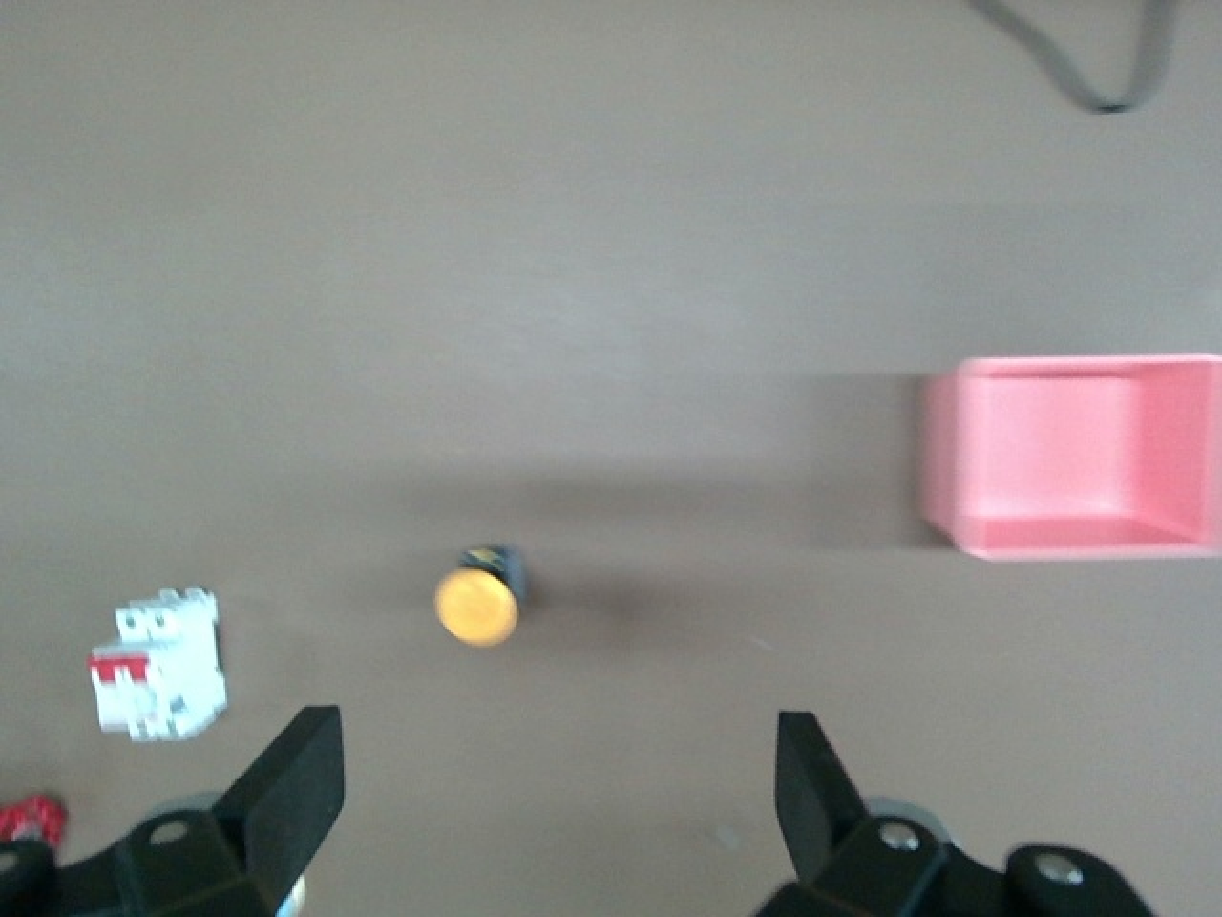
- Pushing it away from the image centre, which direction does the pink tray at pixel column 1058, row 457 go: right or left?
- Right
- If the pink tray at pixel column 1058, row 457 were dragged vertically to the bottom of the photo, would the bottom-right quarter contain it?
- Yes
